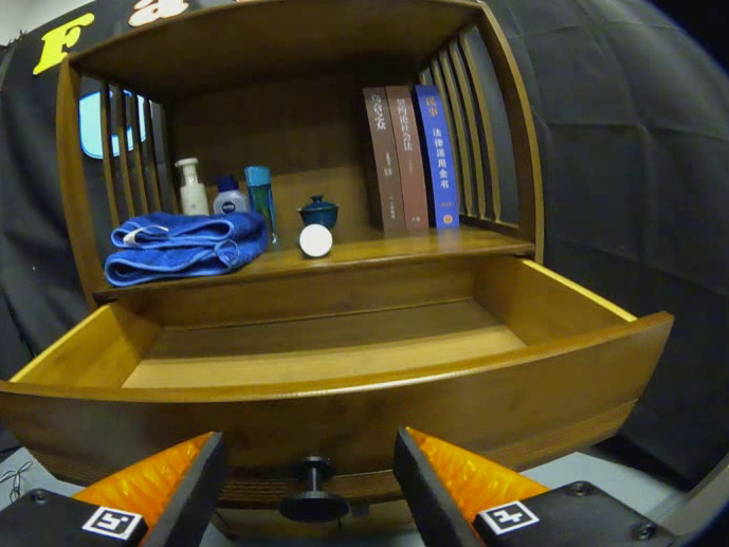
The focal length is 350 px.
Weighing the spot at pixel (x=457, y=523) against the spot at pixel (x=421, y=371) for camera distance, the nearer is the spot at pixel (x=457, y=523).
Seen from the camera, the spot at pixel (x=471, y=147) lies at a depth of 495 mm.
The distance from the camera to the spot at pixel (x=104, y=141) comes out to 361 mm.
